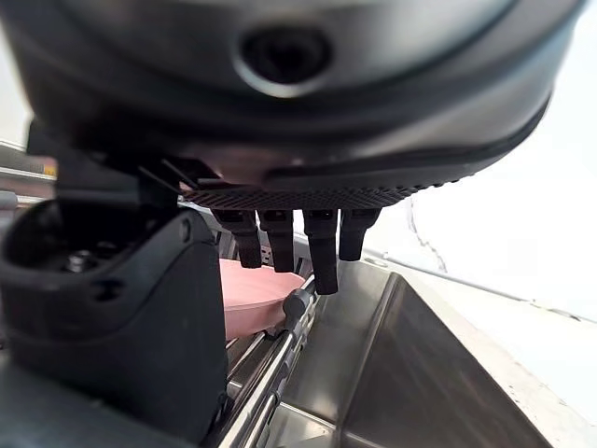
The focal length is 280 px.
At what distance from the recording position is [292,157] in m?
0.056

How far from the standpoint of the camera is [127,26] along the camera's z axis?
0.041 m

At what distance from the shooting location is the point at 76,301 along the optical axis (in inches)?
1.76

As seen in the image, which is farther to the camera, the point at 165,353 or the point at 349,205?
the point at 349,205

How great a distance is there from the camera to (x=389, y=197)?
0.246ft

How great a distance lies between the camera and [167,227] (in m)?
0.056

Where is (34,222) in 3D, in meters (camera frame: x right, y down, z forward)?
(-0.047, -0.002, 0.050)

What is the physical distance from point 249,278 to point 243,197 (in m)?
0.181

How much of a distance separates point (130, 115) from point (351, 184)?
4.6cm

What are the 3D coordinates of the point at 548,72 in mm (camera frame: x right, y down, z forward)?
(47, -30, 51)

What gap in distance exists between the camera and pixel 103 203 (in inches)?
2.07

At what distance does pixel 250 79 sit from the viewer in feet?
0.153

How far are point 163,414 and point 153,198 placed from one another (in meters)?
0.044

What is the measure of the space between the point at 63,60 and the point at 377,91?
51mm

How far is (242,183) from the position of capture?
2.46 inches

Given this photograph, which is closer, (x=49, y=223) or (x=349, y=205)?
(x=49, y=223)

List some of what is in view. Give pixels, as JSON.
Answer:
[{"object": "pink plate", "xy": [251, 294]}]
